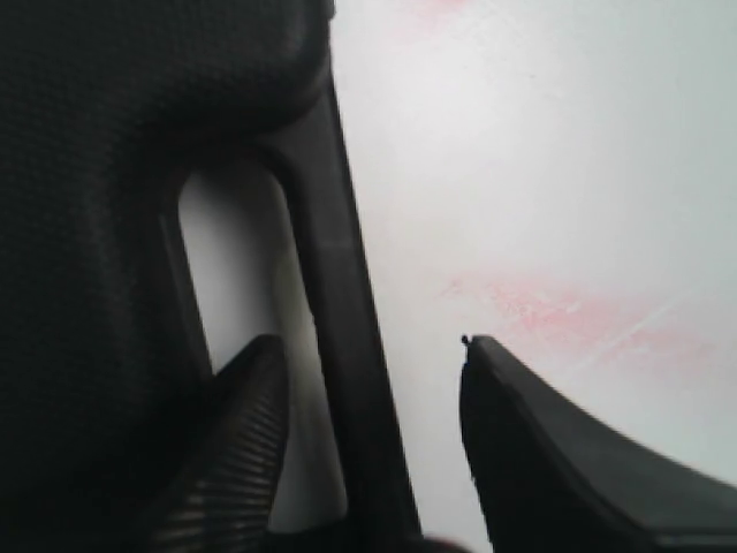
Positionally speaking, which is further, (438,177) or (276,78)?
(438,177)

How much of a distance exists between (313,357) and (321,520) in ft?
0.141

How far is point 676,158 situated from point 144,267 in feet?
0.510

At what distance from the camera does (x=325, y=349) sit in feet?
0.376

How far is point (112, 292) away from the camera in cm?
8.9

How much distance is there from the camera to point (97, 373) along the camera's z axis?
8.8 cm

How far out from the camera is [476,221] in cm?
16.0

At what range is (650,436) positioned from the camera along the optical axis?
177 mm

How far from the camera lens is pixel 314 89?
0.326 ft

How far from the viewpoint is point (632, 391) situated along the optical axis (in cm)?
17.4

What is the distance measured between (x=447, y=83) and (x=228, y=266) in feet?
0.250

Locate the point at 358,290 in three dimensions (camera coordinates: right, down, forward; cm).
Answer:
(-0.2, 0.8, 11.4)

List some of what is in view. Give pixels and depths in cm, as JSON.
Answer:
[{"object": "handle", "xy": [346, 294], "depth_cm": 11.2}]

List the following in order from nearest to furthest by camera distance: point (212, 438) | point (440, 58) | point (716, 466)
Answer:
point (212, 438) < point (440, 58) < point (716, 466)

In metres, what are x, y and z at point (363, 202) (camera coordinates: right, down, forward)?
(-0.001, -0.013, 0.153)

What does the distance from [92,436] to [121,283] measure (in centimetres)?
2.4

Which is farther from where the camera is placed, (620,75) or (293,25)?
(620,75)

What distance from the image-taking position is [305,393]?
0.146 meters
